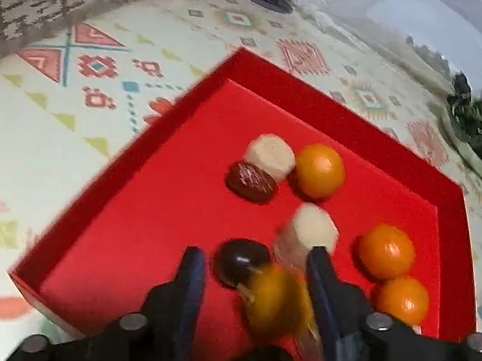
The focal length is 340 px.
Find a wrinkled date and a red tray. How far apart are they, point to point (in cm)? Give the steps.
Wrinkled date: at (245, 178), depth ≈ 19.8 cm
Red tray: at (162, 198), depth ≈ 18.5 cm
Gap across the image ≈ 4.7 cm
Depth gap = 19.8 − 18.5 = 1.3 cm
Straight-line distance = √(gap across the image² + depth gap²) = √(4.7² + 1.3²) = 4.9 cm
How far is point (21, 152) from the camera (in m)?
0.165
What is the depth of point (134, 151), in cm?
16.9
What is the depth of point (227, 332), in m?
0.149
